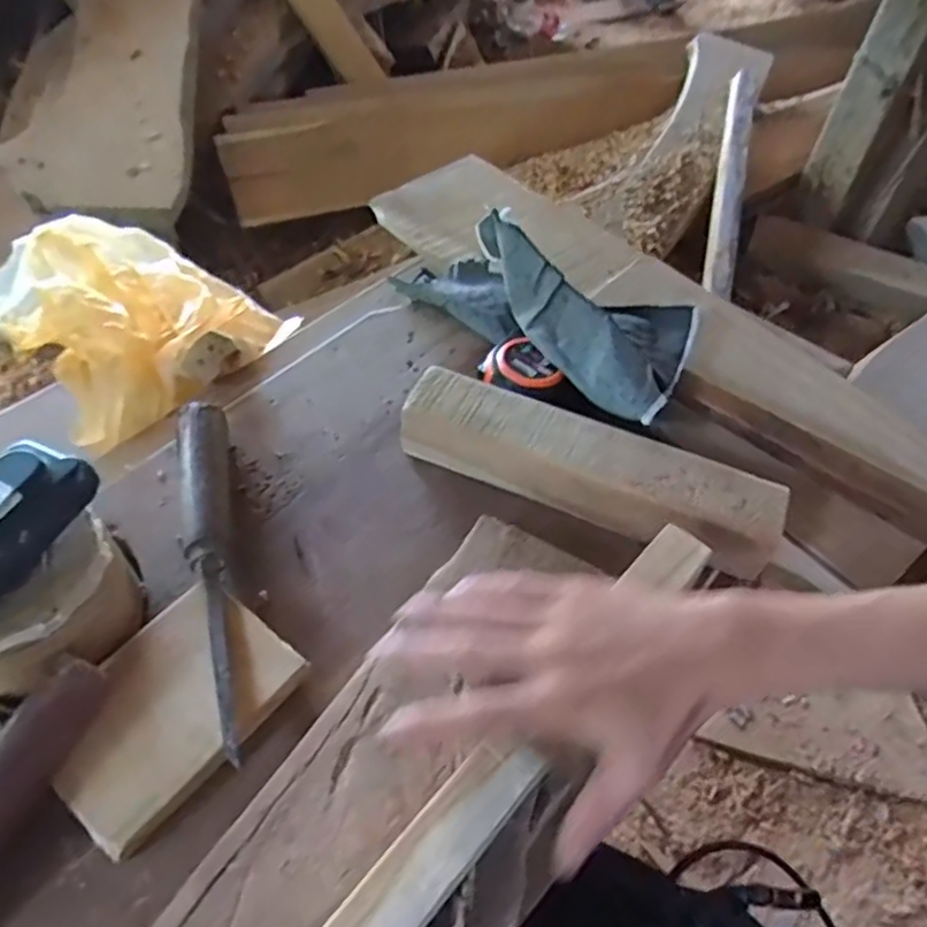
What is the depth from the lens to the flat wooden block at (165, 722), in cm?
37.3
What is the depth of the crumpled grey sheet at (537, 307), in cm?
54.4
